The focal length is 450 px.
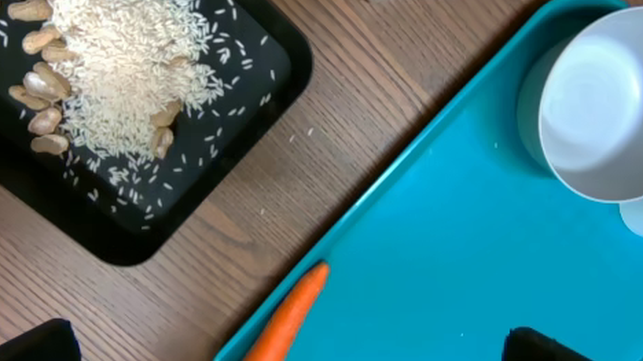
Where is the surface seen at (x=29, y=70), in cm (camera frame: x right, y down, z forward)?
(-18.7, -7.1, 27.3)

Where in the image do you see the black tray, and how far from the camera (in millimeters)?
[221, 144], 303 millimeters

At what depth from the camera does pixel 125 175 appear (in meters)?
0.30

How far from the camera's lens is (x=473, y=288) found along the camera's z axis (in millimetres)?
356

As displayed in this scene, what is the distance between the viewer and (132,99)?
28.0cm

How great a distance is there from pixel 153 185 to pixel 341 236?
13.9 cm

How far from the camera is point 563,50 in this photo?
284mm

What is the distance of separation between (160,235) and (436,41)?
0.23 metres

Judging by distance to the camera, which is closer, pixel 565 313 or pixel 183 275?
pixel 183 275

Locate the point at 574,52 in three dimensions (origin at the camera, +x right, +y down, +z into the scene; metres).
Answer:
(0.174, -0.088, 0.319)

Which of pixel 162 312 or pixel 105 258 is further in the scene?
pixel 162 312

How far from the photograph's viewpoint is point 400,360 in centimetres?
36.1

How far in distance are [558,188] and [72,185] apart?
0.35 meters

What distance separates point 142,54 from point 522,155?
0.27 m

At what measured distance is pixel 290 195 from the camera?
0.32 meters

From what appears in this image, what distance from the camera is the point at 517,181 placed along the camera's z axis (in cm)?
34.0

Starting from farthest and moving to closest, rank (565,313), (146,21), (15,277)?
(565,313)
(15,277)
(146,21)

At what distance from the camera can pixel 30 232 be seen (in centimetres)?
29.8
